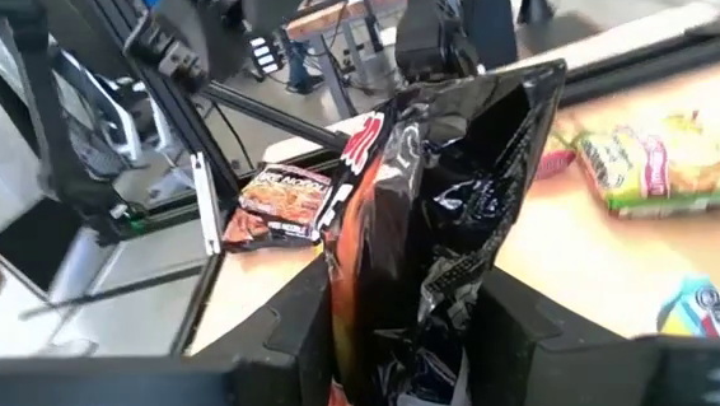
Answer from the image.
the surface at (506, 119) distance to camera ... 0.071 meters
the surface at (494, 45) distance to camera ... 2.138 meters
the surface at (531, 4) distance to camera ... 2.915 meters
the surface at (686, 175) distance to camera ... 0.358 meters
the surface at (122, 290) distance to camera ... 2.041 meters
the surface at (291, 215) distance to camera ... 0.497 meters
